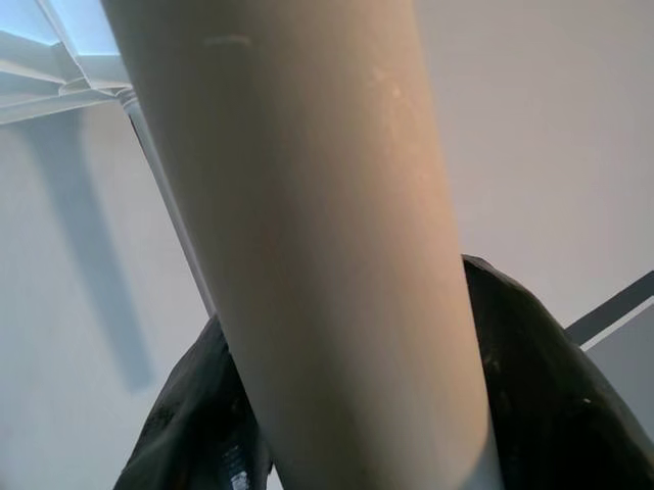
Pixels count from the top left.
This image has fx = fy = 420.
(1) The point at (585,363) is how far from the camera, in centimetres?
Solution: About 6.2 cm.
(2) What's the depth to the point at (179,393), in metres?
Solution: About 0.066 m from the camera.
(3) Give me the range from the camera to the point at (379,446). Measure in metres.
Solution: I'd estimate 0.057 m.
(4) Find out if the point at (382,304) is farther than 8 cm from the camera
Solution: Nope.
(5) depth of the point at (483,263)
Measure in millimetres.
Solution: 81 mm.
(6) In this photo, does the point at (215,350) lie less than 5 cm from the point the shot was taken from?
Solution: Nope.
